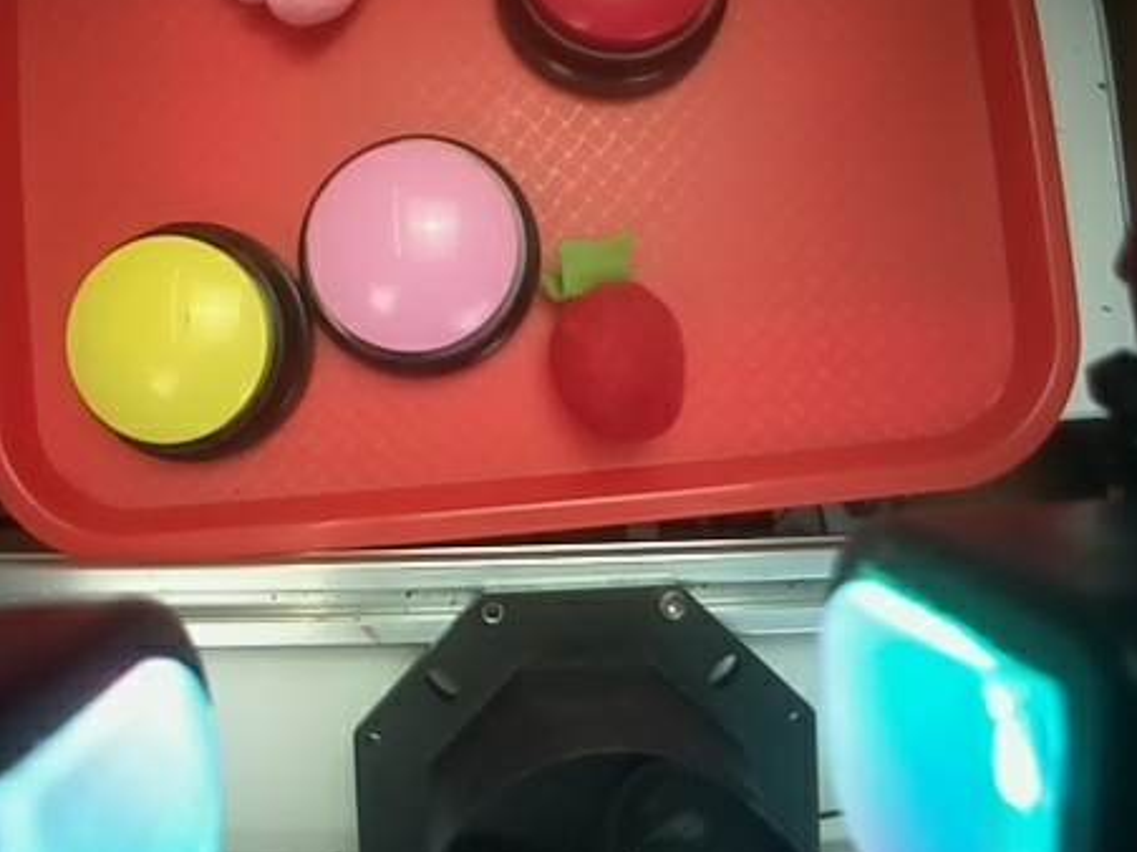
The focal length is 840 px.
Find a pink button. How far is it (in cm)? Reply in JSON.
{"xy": [417, 250], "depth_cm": 27.9}
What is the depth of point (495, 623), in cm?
27.0
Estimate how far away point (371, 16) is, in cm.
31.1
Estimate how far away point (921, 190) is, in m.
0.315
